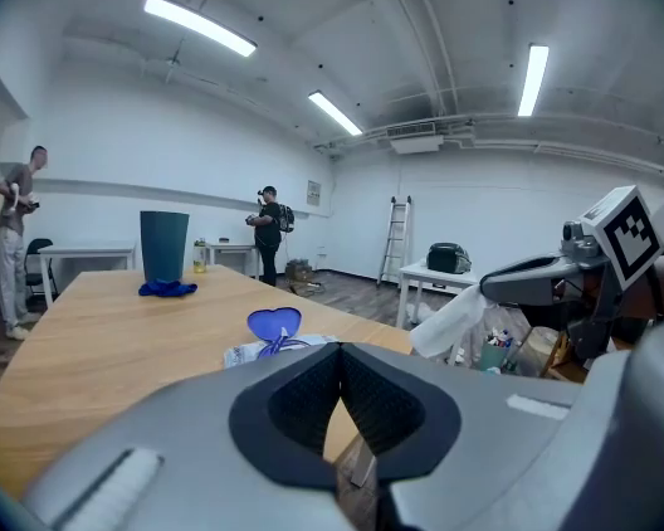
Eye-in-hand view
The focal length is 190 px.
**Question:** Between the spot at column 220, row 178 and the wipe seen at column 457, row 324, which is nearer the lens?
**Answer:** The wipe seen at column 457, row 324 is nearer.

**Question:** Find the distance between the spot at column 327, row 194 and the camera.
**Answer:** About 463.4 cm.

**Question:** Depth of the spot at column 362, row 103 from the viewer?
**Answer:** 271.0 cm, roughly.

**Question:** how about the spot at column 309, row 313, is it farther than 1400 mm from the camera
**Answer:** no

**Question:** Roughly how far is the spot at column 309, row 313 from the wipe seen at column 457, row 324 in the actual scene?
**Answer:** I get 43.1 cm.

